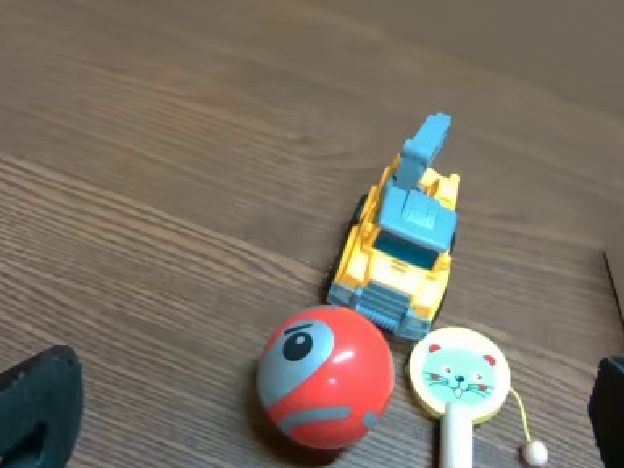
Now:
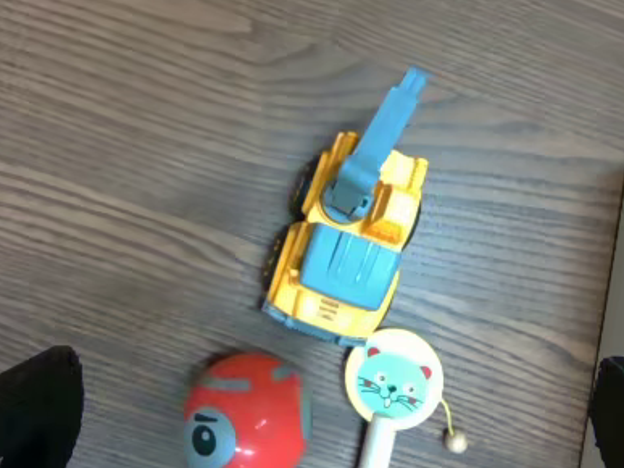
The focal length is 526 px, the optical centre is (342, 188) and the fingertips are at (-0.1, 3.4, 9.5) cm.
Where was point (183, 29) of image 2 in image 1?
[248, 132]
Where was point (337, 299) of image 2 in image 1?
[409, 249]
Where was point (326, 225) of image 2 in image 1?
[393, 190]
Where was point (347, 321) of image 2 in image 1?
[415, 283]
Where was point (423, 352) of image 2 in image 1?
[483, 344]
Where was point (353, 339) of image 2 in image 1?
[419, 318]
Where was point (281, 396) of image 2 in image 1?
[369, 332]
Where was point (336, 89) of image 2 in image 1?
[366, 178]
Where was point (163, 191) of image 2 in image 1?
[230, 221]
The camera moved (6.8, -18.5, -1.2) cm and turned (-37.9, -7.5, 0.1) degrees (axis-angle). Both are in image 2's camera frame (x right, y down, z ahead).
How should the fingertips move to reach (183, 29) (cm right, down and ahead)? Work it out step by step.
Match in image 1: (248, 132)
Lens distortion: small
Corrected for the turn = (248, 132) rotated by (37.9, 7.5, -0.1) degrees = (298, -314)
Disparity in y = -314 - 29 = -343 px
Pixels from centre = -314 - 188 = -502 px
Depth = (focal length × move down - pixels from centre × move ahead) / disparity = (526 × (-18.5) - (-502) × (-1.2)) / (-343) = (-9731 - 602.4) / (-343) = -10333.4 / (-343) = 30.1 cm
Right of the camera = (x - centre x) × depth / focal length = (183 - 342) × 30.1 / 526 = -9.1 cm
Down from the camera = (y - centre y) × depth / focal length = (29 - 188) × 30.1 / 526 = -9.1 cm
Offset = (right, down, depth) - fingertips = (-9.1, -9.1, 30.1) - (-0.1, 3.4, 9.5) = (-9.0, -12.5, 20.6) cm
Between the fingers? no
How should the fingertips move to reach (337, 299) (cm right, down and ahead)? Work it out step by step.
Match in image 1: (409, 249)
Lens distortion: small
Corrected for the turn = (409, 249) rotated by (37.9, 7.5, -0.1) degrees = (500, -136)
Disparity in y = -136 - 299 = -435 px
Pixels from centre = -136 - 188 = -324 px
Depth = (focal length × move down - pixels from centre × move ahead) / disparity = (526 × (-18.5) - (-324) × (-1.2)) / (-435) = (-9731 - 388.8) / (-435) = -10119.8 / (-435) = 23.3 cm
Right of the camera = (x - centre x) × depth / focal length = (337 - 342) × 23.3 / 526 = -0.2 cm
Down from the camera = (y - centre y) × depth / focal length = (299 - 188) × 23.3 / 526 = 4.9 cm
Offset = (right, down, depth) - fingertips = (-0.2, 4.9, 23.3) - (-0.1, 3.4, 9.5) = (-0.1, 1.5, 13.8) cm
Between the fingers? no
